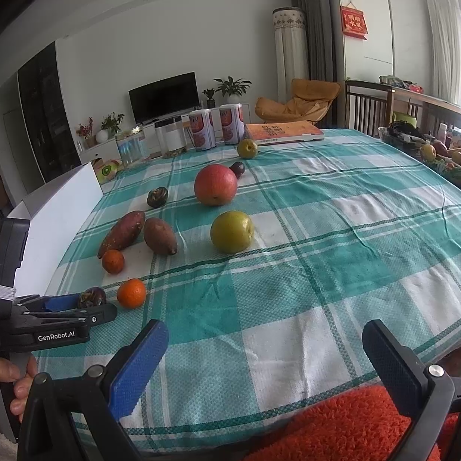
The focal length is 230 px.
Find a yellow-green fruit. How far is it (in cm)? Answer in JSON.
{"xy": [232, 229], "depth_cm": 24.5}
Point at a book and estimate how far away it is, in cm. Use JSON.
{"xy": [265, 133], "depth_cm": 58.1}
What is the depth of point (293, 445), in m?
0.11
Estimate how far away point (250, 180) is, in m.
0.41
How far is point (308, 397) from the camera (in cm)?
14.7
